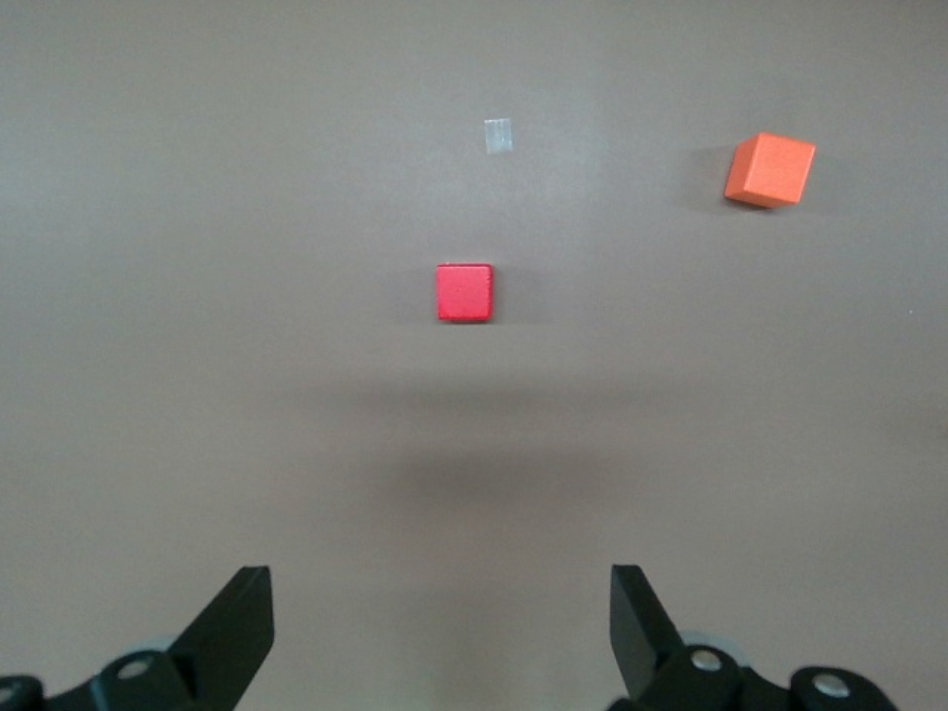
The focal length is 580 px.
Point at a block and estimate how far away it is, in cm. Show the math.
Pixel: (772, 163)
Edge pixels: (734, 161), (805, 180)
Span in the image = sqrt((805 - 734)**2 + (180 - 161)**2) = 73 px
Physical span ~ 6.2 cm
Distance from the camera = focal length * physical span / span in the image = 580 * 6.2 / 73 = 49.3 cm
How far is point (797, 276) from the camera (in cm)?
54.3
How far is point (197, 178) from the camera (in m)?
0.553
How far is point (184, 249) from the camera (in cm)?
56.6
